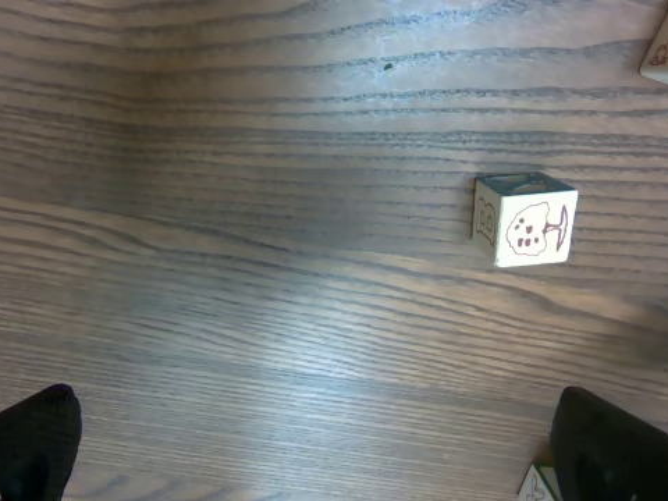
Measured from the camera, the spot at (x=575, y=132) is 20 centimeters away.
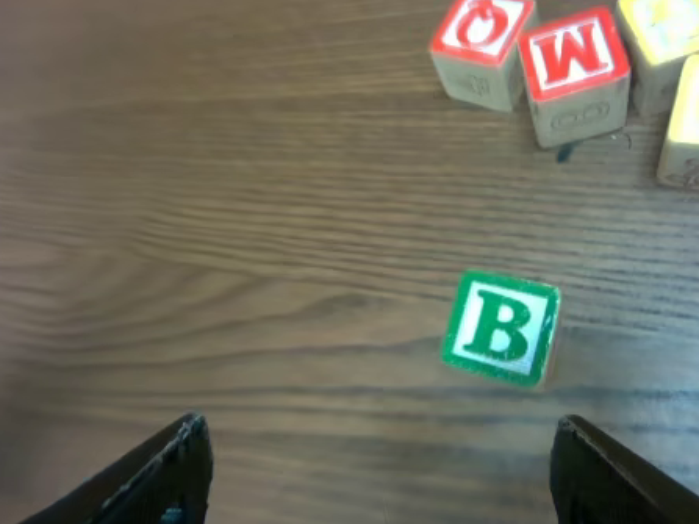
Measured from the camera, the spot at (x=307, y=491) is 19 centimeters away.
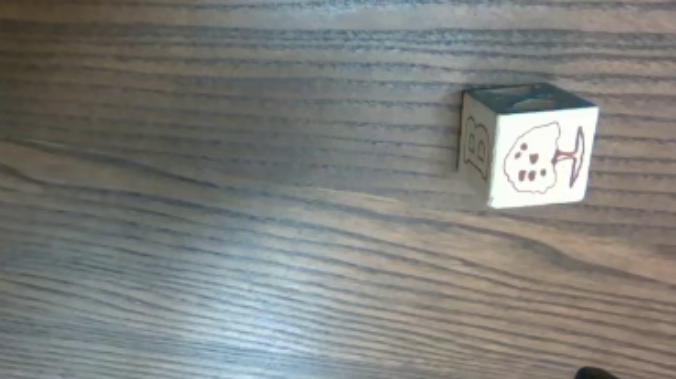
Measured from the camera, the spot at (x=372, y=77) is 20 centimeters away.
